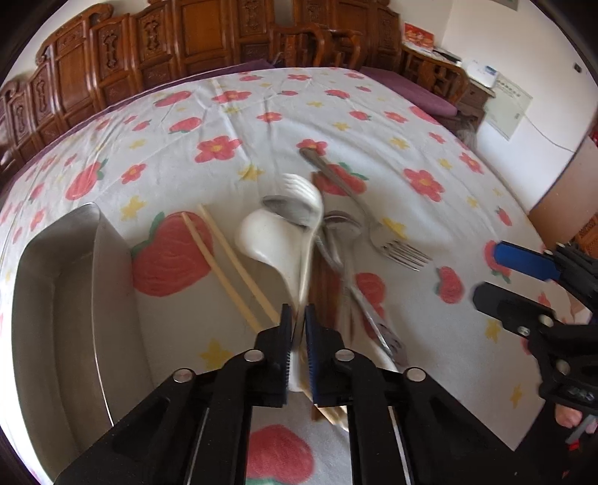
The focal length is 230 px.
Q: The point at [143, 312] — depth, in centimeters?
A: I'd say 13.5 centimeters.
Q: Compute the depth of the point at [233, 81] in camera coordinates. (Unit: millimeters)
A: Roughly 370 millimeters.
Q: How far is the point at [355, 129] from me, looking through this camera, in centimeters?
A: Its depth is about 27.7 centimeters.
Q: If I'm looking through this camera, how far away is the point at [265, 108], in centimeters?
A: Roughly 29.3 centimeters.
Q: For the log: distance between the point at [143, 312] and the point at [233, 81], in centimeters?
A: Estimated: 47.1 centimeters.
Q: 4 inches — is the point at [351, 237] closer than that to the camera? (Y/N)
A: N.
